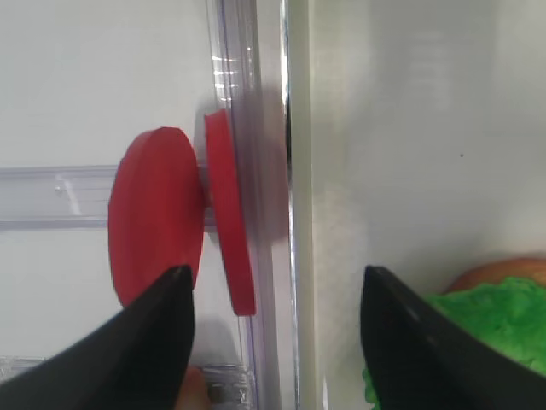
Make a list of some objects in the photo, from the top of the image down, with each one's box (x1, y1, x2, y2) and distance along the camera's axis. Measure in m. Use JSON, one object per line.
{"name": "clear plastic tray", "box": [0, 0, 295, 410], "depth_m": 0.206}
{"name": "red toy slice", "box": [205, 110, 256, 316], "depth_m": 0.134}
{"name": "red toy slice", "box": [107, 128, 205, 306], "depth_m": 0.155}
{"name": "brown toy bun", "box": [446, 258, 546, 293], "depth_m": 0.199}
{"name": "clear plastic tray", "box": [0, 356, 257, 410], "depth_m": 0.257}

